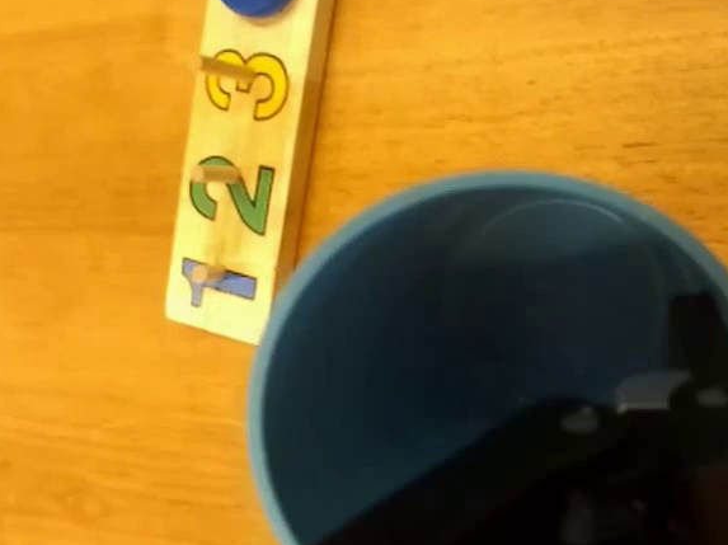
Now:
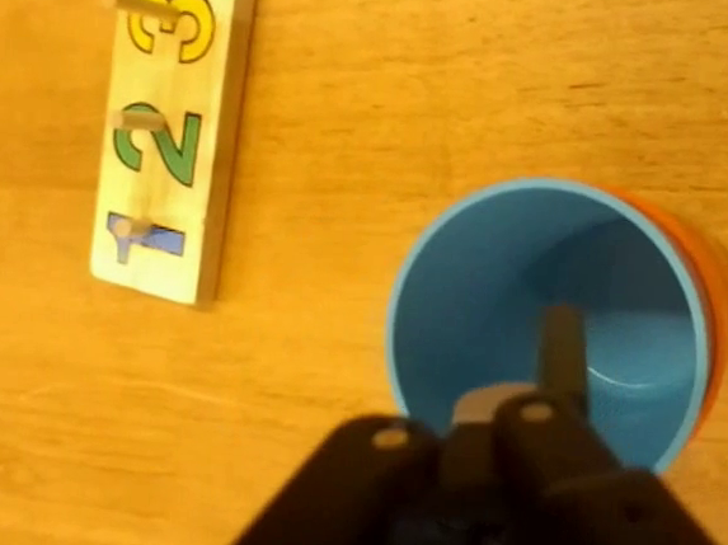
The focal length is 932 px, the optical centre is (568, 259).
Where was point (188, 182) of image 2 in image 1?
[261, 230]
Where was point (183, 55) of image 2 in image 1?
[258, 112]
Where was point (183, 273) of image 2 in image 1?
[253, 316]
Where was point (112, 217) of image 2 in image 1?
[187, 263]
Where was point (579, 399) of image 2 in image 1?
on the gripper
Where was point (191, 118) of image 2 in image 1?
[264, 171]
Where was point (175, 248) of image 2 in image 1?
[247, 292]
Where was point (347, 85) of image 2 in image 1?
[412, 142]
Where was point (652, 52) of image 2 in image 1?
[701, 115]
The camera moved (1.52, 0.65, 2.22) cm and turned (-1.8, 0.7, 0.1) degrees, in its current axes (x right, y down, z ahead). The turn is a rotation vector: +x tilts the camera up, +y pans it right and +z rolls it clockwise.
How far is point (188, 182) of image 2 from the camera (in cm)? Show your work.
In image 1: (261, 230)
Lens distortion: small
With the camera's turn undone = (261, 230) rotated by (1.8, -0.7, -0.1) degrees = (248, 201)
Disparity in x = 248 - 188 = 60 px
Pixels from centre = 248 - 568 = -320 px
Depth = (focal length * move right - pixels from centre * move ahead) / disparity = (932 * 1.52 - (-320) * 2.22) / 60 = (1416.64 - (-710.4)) / 60 = 2127.04 / 60 = 35.5 cm
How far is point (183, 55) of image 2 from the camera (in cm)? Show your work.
In image 1: (258, 112)
Lens distortion: small
With the camera's turn undone = (258, 112) rotated by (1.8, -0.7, -0.1) degrees = (243, 82)
Disparity in x = 243 - 183 = 60 px
Pixels from centre = 243 - 568 = -325 px
Depth = (focal length * move right - pixels from centre * move ahead) / disparity = (932 * 1.52 - (-325) * 2.22) / 60 = (1416.64 - (-721.5)) / 60 = 2138.14 / 60 = 35.6 cm
